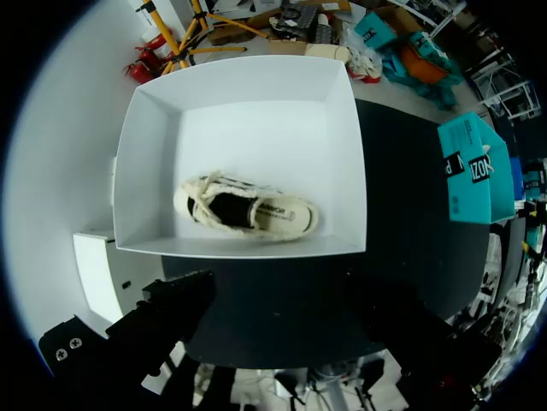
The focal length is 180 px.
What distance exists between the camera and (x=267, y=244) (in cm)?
28.7

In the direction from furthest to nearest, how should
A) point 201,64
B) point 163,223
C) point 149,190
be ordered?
point 163,223, point 149,190, point 201,64

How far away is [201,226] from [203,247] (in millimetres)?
92

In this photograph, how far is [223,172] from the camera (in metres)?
0.338

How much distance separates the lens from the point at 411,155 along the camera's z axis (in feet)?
1.143

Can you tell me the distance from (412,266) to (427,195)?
0.187 meters

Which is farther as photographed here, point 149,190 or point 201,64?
point 149,190

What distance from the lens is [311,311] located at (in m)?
0.345

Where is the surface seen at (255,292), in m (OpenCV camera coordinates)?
(-0.046, 0.169, 0.343)

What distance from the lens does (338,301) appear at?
34.6 cm

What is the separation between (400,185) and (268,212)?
30.8 cm

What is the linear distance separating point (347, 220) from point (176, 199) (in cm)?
29.9

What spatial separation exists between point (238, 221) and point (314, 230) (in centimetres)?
14.6

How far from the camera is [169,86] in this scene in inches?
9.05

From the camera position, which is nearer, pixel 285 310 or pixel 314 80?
pixel 314 80

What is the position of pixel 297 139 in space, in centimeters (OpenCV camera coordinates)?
(3.8, -14.1, 33.9)

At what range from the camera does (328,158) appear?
34.1 centimetres

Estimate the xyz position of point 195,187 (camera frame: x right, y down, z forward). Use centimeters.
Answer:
(-13.7, -3.8, 27.4)

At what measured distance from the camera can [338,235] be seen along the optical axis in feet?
1.002

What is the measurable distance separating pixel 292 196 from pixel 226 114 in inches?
8.95

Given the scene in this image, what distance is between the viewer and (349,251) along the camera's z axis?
212 millimetres

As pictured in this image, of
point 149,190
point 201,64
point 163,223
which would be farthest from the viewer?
point 163,223

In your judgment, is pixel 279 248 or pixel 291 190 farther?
pixel 291 190
